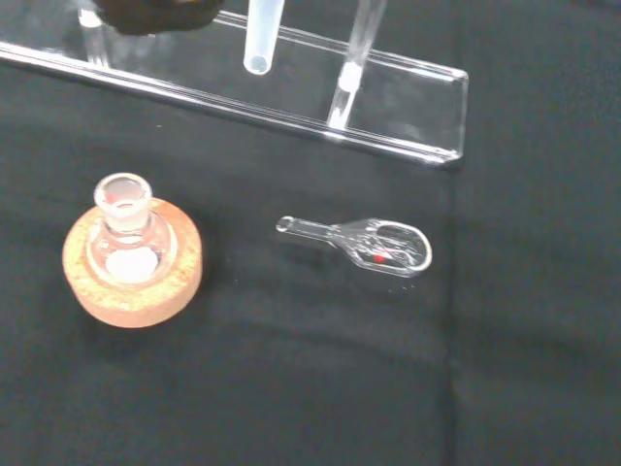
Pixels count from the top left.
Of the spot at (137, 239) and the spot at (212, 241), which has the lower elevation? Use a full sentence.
The one that's lower is the spot at (212, 241).
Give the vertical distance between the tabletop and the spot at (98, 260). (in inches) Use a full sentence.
The spot at (98, 260) is 1.3 inches above the tabletop.
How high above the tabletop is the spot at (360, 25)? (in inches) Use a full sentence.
The spot at (360, 25) is 2.1 inches above the tabletop.
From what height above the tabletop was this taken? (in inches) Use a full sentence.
The camera is 14.1 inches above the tabletop.
